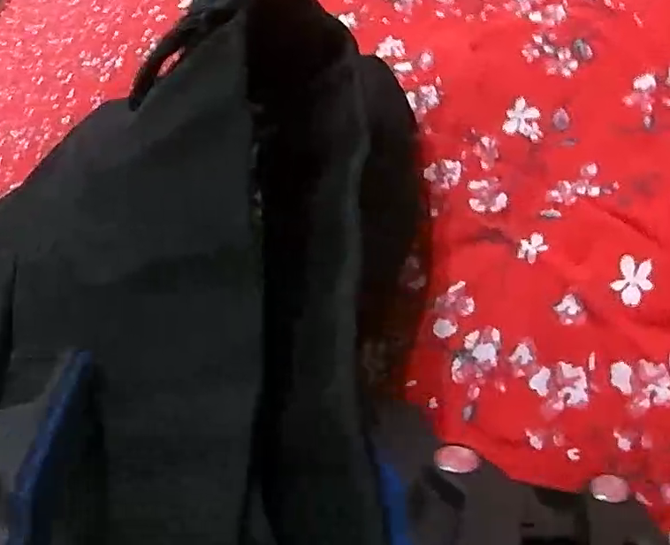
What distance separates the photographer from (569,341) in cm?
10.5

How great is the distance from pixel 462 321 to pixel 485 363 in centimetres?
1.3

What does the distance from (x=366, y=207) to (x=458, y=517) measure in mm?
82

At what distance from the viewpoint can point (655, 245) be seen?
0.10 meters

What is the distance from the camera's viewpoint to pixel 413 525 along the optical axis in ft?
0.24

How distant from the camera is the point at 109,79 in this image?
34.3cm

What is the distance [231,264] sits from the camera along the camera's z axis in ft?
0.42

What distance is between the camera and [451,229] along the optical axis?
0.14 m

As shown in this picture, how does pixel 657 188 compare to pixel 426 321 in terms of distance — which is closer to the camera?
pixel 657 188

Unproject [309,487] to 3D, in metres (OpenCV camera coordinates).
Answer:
(-0.003, 0.043, 0.106)

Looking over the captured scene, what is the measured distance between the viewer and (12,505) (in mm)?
66

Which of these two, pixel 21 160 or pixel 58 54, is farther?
pixel 58 54

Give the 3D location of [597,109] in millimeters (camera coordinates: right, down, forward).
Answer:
(69, -39, 125)

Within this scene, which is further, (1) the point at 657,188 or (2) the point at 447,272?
(2) the point at 447,272

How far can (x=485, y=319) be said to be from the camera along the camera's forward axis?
0.395ft

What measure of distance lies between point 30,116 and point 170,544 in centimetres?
46.0

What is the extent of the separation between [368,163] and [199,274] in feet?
0.17

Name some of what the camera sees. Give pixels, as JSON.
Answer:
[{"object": "pants", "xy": [172, 218]}]
